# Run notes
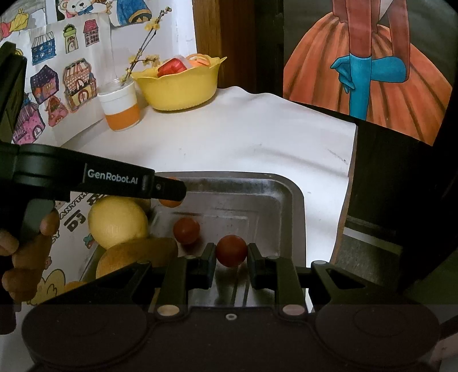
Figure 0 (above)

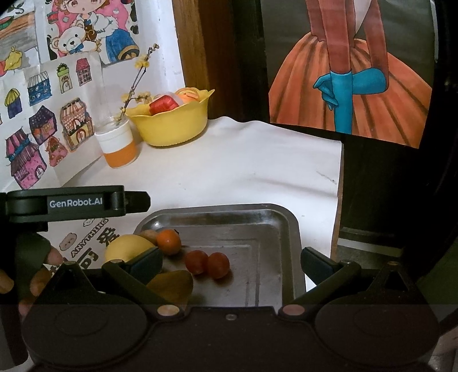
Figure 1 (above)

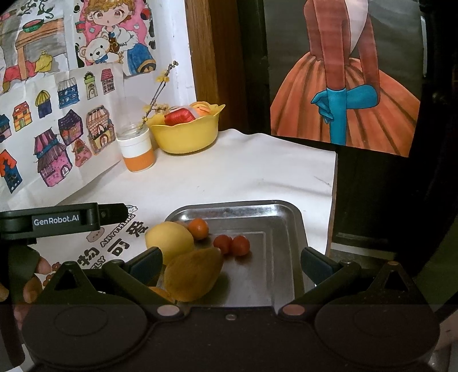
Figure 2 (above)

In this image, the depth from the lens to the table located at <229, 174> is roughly 44.6 centimetres.
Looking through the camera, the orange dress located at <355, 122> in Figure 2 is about 66.7 centimetres away.
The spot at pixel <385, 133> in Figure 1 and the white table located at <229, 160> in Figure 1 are 60.0 centimetres apart.
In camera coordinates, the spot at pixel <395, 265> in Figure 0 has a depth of 76.8 centimetres.
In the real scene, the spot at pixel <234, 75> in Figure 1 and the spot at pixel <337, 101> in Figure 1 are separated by 35.8 centimetres, point to point.
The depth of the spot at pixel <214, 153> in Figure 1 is 42.8 centimetres.
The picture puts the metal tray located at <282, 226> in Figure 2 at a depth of 29.6 centimetres.
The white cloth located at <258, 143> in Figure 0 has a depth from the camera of 32.7 centimetres.
